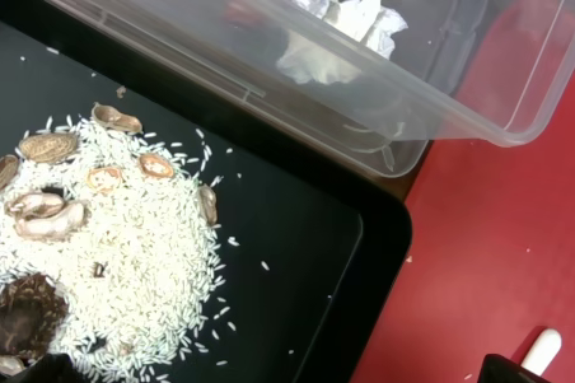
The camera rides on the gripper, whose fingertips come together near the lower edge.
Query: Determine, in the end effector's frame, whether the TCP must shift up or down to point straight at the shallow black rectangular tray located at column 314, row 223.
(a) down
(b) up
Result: (a)
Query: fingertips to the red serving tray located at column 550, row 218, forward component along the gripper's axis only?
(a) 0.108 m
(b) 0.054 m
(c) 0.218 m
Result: (c)
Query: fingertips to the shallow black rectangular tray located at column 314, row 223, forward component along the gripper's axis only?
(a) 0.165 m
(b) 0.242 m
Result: (a)
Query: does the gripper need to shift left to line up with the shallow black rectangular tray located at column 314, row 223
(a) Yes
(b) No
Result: (b)
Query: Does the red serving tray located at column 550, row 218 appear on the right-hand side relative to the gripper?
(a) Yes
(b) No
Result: (a)
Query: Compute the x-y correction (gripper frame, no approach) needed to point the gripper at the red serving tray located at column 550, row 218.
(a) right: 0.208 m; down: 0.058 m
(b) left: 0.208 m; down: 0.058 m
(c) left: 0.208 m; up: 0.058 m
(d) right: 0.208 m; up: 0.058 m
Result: (a)
